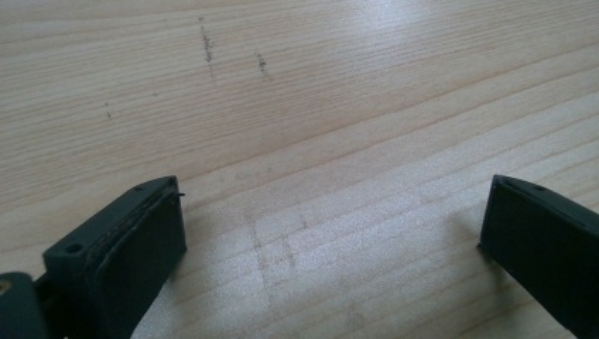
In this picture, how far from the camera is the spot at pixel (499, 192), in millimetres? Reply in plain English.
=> From the viewpoint of this photo, the spot at pixel (499, 192) is 78 millimetres away.
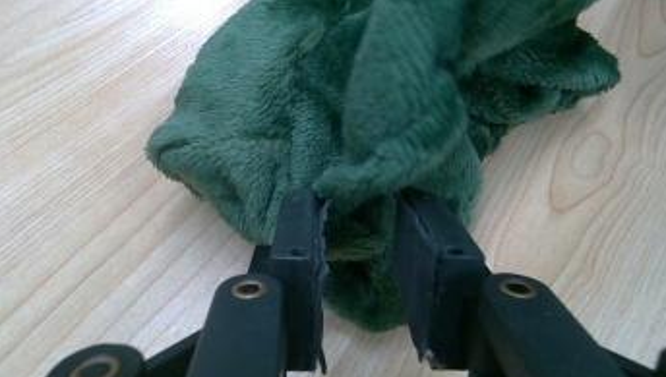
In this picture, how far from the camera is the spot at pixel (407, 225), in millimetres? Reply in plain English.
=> From the viewpoint of this photo, the spot at pixel (407, 225) is 90 millimetres away.
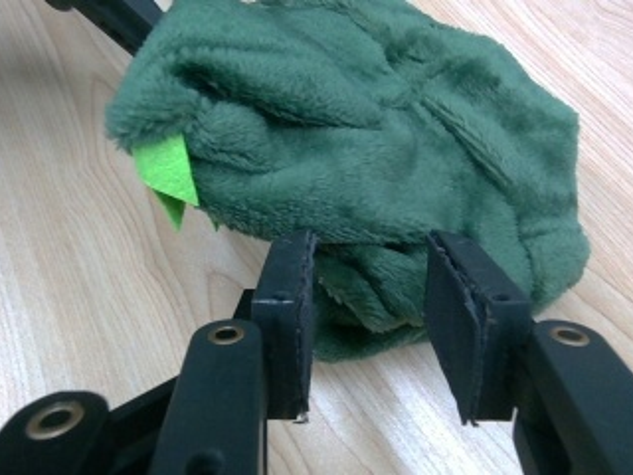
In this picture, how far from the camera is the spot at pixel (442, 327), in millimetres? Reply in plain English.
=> From the viewpoint of this photo, the spot at pixel (442, 327) is 88 millimetres away.
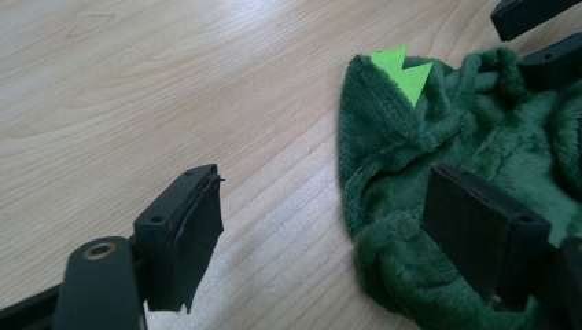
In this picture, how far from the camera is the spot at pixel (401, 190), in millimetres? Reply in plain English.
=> From the viewpoint of this photo, the spot at pixel (401, 190) is 140 millimetres away.
